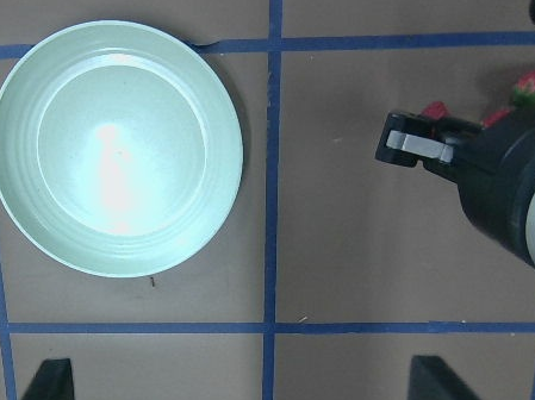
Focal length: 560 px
Robot, how far are your fingertips from the plate located at [117, 150]? Reply in plain English. Answer: The gap from the gripper tips to the plate located at [117, 150] is around 12.4 in.
